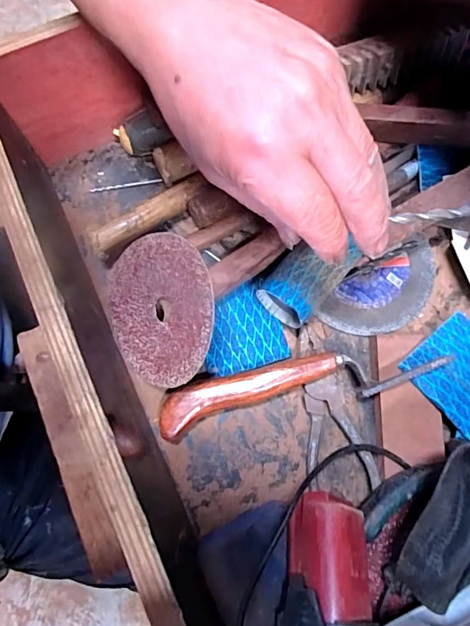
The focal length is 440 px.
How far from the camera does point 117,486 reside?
0.187 m

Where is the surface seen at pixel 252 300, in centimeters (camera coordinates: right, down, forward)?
(1.3, -0.9, 31.3)

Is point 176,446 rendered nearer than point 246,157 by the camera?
No

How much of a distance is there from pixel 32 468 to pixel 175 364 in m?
0.280

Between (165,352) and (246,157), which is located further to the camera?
(165,352)

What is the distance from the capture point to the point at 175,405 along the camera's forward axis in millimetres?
281

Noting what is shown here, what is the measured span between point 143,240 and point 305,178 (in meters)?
0.127

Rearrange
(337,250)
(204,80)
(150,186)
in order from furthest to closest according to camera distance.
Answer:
1. (150,186)
2. (337,250)
3. (204,80)

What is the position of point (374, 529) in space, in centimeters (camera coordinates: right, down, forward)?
(7.8, 12.1, 24.9)

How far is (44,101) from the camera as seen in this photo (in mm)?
279

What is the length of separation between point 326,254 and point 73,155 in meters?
0.227

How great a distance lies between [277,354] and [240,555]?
123mm

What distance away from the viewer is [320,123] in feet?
0.597

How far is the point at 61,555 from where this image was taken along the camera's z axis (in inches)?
17.75

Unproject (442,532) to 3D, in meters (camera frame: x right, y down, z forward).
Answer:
(0.105, 0.112, 0.228)

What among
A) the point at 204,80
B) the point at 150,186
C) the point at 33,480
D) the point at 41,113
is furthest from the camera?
the point at 33,480

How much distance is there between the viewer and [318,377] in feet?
0.944

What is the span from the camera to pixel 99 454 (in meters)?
0.189

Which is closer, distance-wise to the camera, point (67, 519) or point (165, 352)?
point (165, 352)

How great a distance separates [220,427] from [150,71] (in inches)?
8.46

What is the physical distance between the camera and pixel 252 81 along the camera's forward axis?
0.583 ft

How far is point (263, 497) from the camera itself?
11.24 inches

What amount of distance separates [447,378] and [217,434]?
0.517ft
